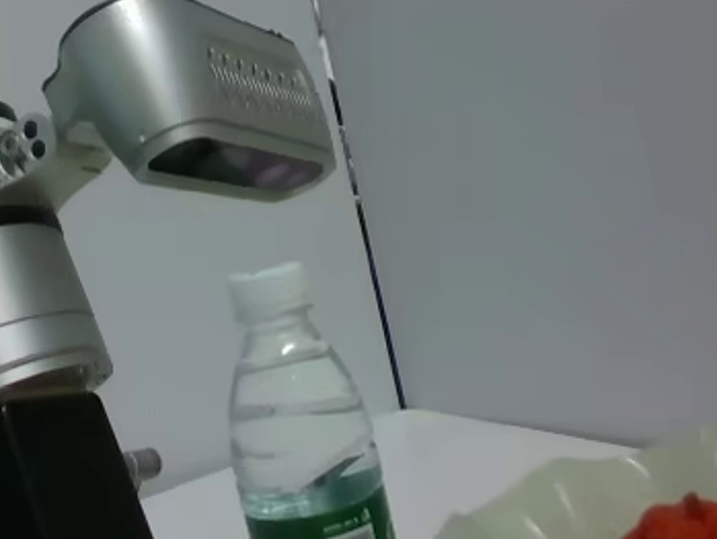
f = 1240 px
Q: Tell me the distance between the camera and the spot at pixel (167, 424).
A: 91.6 cm
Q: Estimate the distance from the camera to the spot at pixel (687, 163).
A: 68.9 cm
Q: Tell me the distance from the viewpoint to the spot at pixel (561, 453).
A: 79.5 cm
